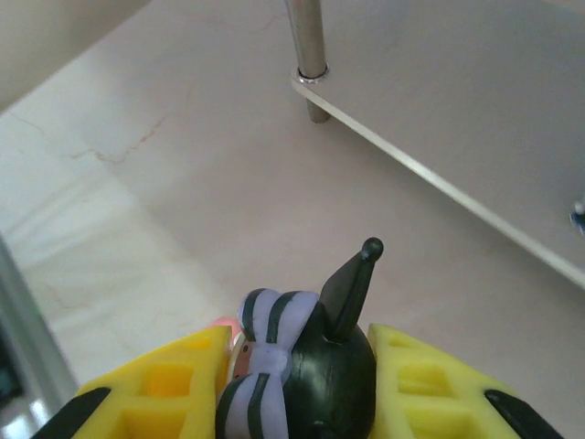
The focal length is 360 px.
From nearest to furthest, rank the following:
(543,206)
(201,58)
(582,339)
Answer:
(543,206)
(582,339)
(201,58)

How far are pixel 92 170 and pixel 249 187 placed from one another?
19.6 cm

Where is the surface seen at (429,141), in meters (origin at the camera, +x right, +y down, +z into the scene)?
(0.110, -0.062, 0.285)

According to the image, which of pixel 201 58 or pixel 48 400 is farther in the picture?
pixel 201 58

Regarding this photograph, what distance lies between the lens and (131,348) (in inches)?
13.02

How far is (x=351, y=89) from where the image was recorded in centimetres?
31.7

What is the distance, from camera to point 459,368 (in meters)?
0.07

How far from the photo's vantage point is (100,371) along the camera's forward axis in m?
0.33

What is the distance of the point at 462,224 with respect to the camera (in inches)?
12.63

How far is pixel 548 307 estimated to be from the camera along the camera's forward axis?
0.28 m

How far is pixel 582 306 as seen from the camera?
0.28 meters

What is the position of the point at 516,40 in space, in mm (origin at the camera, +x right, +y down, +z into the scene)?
(194, -154, 305)

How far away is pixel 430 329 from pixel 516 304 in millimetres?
73

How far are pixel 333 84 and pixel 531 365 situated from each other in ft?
0.92

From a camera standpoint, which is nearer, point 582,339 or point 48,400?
point 582,339

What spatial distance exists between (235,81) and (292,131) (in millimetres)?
106

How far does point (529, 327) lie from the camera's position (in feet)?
0.92

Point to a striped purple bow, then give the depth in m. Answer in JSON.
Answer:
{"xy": [271, 360], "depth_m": 0.066}
